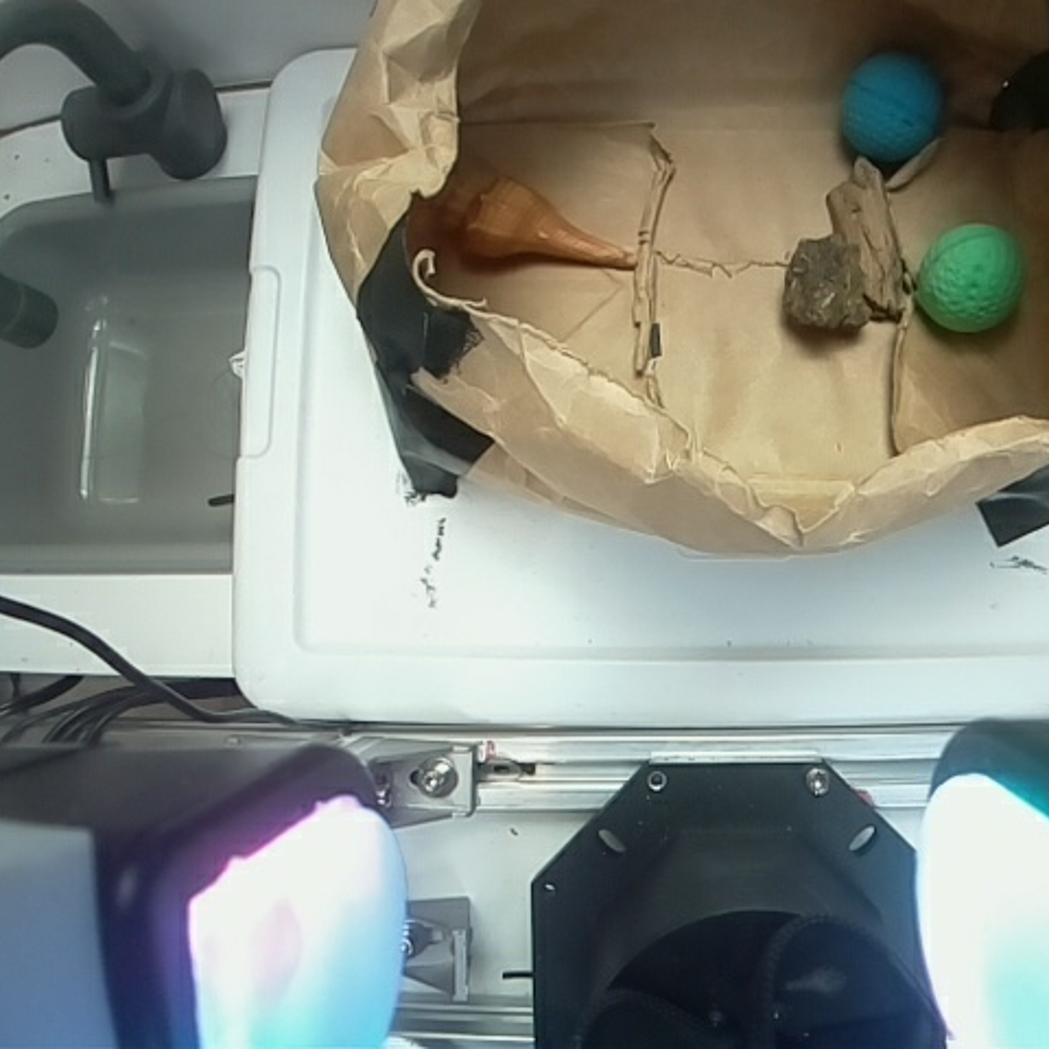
The width across the green ball works out to 4 cm.
In this photo, of the grey sink and the white platform, the more distant one is the grey sink.
